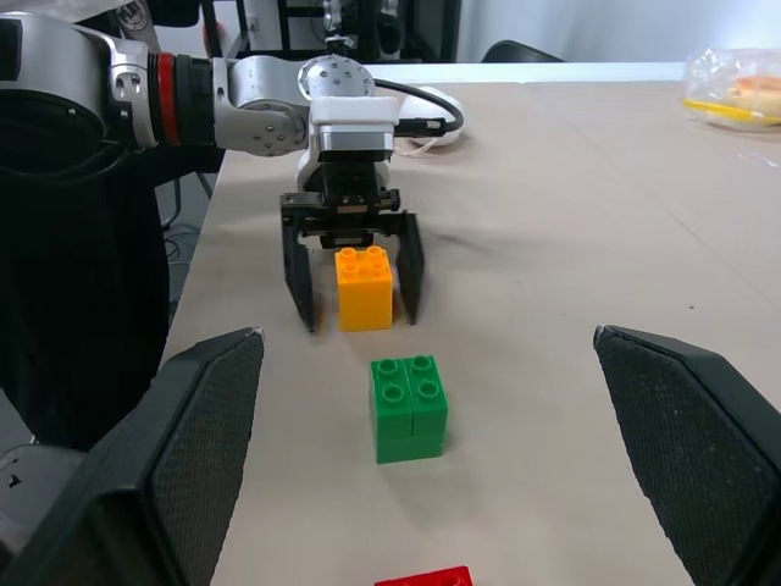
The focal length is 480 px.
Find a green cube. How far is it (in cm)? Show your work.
Location: (430, 402)
Edges: (422, 355), (431, 435)
Apparent size = √((431 − 422)² + (435 − 355)²) = 81 px
True size ≈ 3.6 cm
Distance = focal length × true size ÷ apparent size = 480 × 3.6 ÷ 81 = 21.3 cm
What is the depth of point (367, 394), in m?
0.250
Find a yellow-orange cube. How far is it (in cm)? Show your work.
Location: (364, 275)
Edges: (363, 251), (367, 330)
Apparent size = √((367 − 363)² + (330 − 251)²) = 79 px
True size ≈ 4.7 cm
Distance = focal length × true size ÷ apparent size = 480 × 4.7 ÷ 79 = 28.6 cm
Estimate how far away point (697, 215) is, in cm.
40.6
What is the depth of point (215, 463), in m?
0.074
